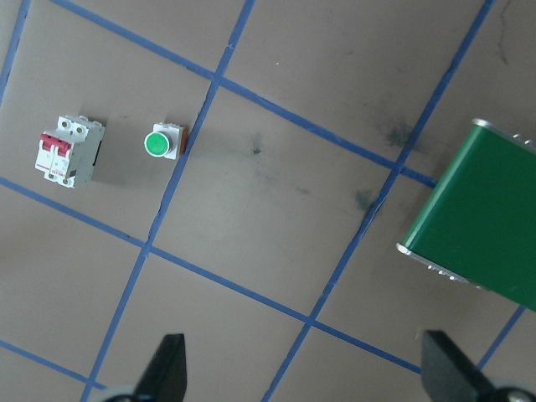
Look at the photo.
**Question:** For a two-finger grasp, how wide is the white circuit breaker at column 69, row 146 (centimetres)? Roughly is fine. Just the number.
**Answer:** 7

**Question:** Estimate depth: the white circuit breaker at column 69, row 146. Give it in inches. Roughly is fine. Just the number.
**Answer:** 17

